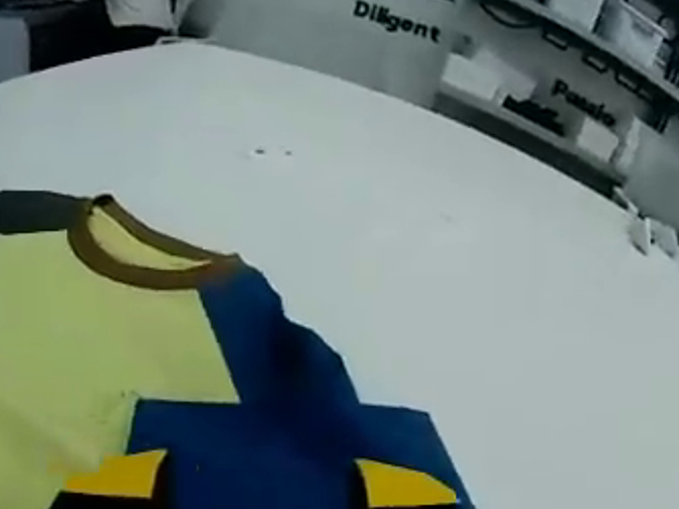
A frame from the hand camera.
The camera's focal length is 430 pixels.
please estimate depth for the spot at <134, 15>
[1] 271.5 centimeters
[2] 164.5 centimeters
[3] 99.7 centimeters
2
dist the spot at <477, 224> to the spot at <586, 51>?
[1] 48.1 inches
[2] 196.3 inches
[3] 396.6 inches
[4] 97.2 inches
4
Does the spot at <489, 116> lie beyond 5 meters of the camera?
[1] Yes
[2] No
2
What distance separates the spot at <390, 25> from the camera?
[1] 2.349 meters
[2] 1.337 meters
1
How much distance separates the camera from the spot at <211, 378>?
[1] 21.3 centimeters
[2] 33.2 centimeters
1
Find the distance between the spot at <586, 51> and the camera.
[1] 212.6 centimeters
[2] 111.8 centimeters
1
